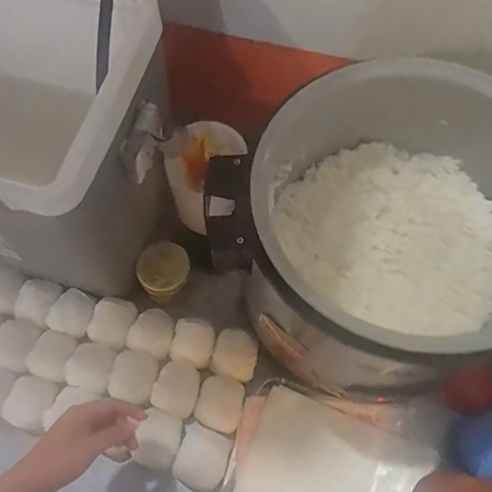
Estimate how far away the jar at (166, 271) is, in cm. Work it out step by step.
Opposite edges: (162, 240), (162, 303)
Real size ≈ 10.4 cm
Size in the image = 303 − 240 = 63 px
Focal length ≈ 440 px
Depth = focal length × real size / size in the image = 440 × 10.4 / 63 = 72.6 cm
